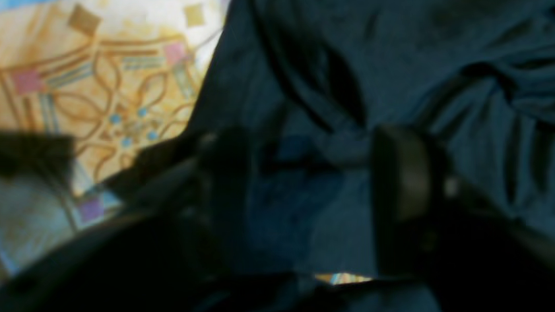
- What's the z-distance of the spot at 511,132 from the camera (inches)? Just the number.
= 7.6
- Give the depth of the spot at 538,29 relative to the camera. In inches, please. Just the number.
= 6.2
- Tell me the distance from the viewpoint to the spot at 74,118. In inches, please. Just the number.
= 4.9
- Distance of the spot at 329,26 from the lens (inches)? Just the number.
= 5.5
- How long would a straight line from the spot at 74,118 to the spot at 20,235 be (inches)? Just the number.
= 1.6
